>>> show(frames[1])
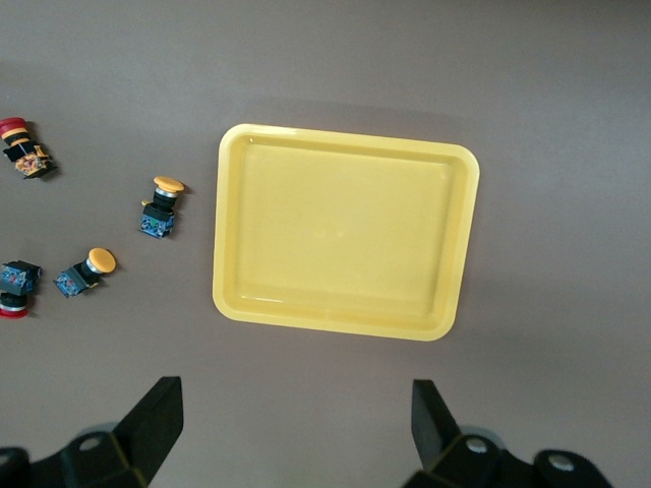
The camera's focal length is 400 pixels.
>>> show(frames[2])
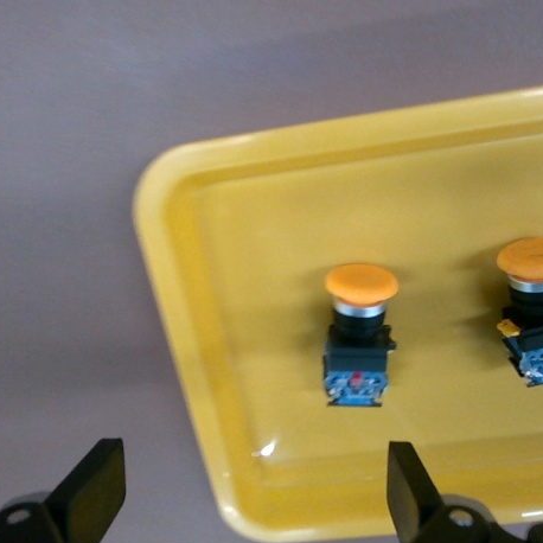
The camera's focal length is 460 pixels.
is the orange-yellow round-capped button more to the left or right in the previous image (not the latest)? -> left
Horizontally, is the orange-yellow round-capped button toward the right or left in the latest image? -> right
